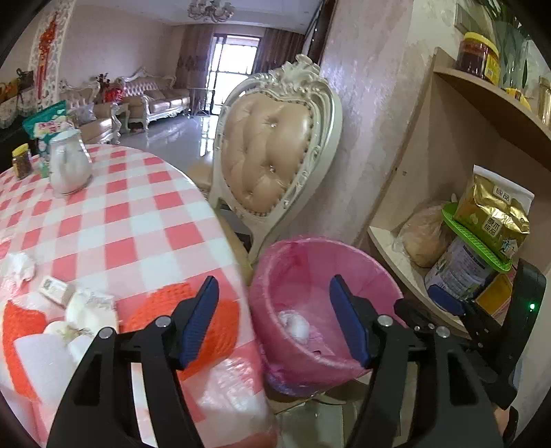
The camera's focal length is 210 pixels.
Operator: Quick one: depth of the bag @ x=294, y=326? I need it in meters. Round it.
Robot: 0.39 meters.
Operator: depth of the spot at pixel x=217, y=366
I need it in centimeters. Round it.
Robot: 18 centimeters.
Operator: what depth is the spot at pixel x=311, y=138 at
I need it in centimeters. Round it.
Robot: 47 centimeters.
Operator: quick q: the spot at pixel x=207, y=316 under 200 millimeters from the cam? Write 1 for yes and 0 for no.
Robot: 1
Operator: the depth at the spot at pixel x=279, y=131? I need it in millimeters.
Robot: 515 millimeters.
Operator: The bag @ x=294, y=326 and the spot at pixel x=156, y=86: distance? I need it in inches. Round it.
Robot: 214 inches.
